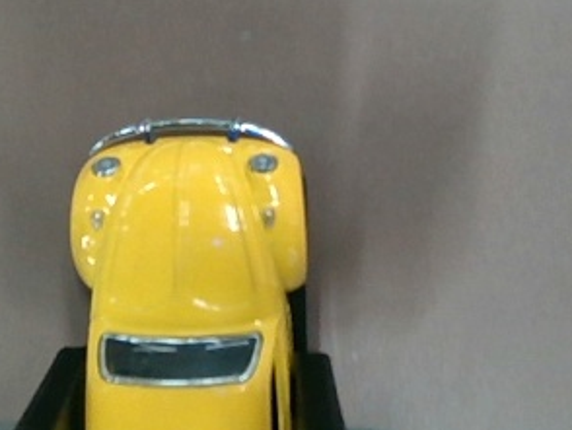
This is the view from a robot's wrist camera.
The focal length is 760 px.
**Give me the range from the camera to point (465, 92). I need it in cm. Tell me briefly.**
Maybe 16 cm.

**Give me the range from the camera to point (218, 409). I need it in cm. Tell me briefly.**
Maybe 13 cm.

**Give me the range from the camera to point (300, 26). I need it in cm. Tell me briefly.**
Maybe 15 cm.

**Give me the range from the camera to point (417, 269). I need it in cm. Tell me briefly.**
Maybe 16 cm.

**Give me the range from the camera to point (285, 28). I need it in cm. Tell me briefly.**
Maybe 15 cm.

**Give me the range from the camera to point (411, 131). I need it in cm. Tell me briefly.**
Maybe 16 cm.

